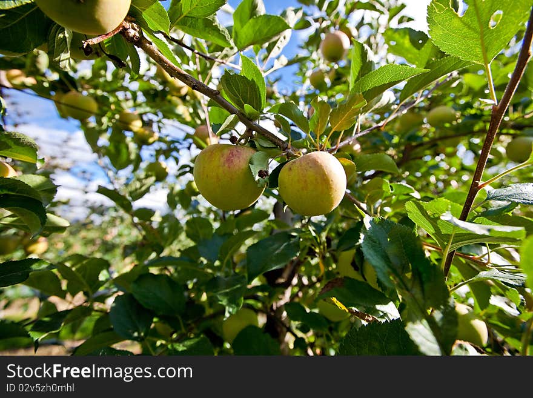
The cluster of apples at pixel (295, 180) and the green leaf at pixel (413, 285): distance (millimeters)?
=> About 132mm.
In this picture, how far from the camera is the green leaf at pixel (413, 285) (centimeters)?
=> About 27.4cm.
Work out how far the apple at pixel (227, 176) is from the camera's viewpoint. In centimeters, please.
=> About 36.4cm.
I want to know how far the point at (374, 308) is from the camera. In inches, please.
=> About 13.1in.
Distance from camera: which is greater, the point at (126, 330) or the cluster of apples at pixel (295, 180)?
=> The point at (126, 330).
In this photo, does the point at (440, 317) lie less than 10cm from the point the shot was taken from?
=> No.
